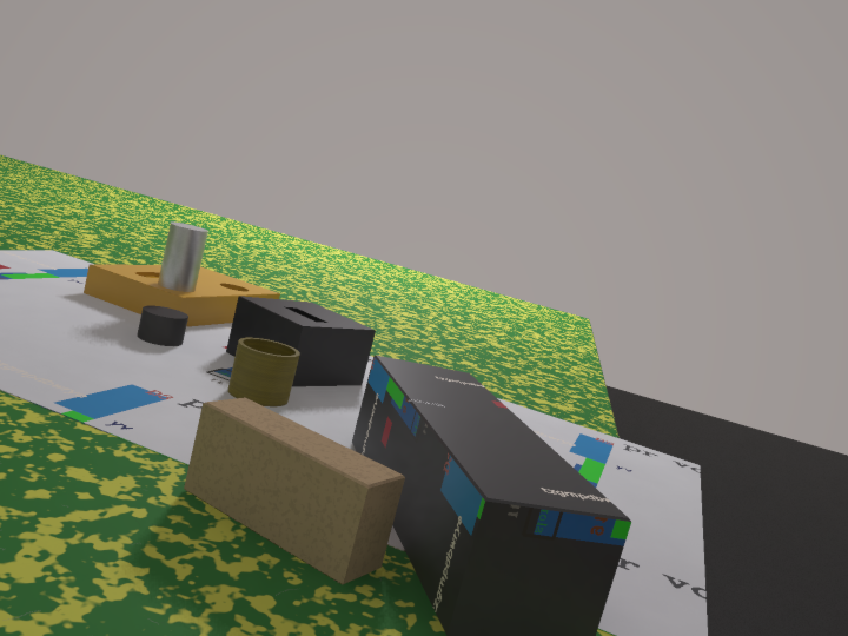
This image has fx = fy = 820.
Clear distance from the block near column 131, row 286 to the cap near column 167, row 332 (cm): 2.7
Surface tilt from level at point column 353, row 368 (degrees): 90
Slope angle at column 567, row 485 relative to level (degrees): 0
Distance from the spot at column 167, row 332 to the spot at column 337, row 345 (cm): 10.4
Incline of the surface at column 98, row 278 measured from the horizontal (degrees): 90
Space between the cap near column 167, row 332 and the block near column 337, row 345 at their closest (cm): 2.7
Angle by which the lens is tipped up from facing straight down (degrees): 81
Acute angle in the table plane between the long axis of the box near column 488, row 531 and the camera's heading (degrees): 18
